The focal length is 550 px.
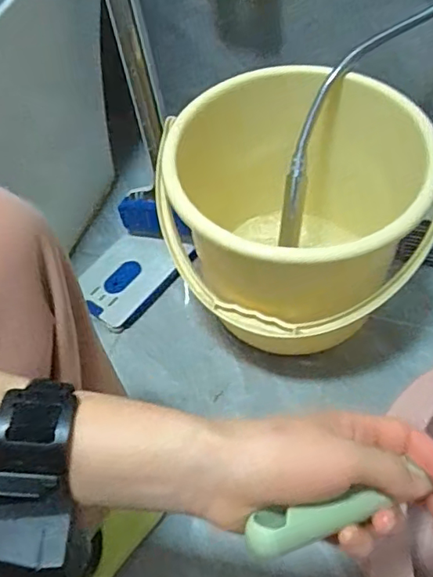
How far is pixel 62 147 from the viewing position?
117.3 cm

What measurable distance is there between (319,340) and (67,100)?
71.5 cm

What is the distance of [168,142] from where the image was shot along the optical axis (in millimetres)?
654

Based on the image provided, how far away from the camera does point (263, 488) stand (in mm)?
264

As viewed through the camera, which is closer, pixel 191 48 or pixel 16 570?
pixel 16 570

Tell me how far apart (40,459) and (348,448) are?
0.489ft

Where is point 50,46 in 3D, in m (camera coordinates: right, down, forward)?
(-0.306, -0.447, 1.031)

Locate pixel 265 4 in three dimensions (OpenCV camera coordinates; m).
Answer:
(0.075, -0.438, 0.852)

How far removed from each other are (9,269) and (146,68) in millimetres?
790

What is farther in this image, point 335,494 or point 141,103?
point 141,103

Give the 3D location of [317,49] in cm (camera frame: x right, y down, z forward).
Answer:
(17.8, -42.0, 96.9)

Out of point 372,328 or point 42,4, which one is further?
point 42,4

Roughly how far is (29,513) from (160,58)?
900 millimetres

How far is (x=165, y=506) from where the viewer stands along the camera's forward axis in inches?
10.85

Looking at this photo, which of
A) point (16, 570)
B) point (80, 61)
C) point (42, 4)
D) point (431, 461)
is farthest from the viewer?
point (80, 61)

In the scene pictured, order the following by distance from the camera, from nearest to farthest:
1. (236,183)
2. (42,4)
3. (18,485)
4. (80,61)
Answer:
1. (18,485)
2. (236,183)
3. (42,4)
4. (80,61)

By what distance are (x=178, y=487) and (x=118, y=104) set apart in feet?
3.222

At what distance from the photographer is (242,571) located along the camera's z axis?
61.7cm

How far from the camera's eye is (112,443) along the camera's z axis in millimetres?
270

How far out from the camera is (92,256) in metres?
0.929

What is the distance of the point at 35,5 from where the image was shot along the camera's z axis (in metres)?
0.961

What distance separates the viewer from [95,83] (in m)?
1.107

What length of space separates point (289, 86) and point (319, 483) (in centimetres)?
59.4
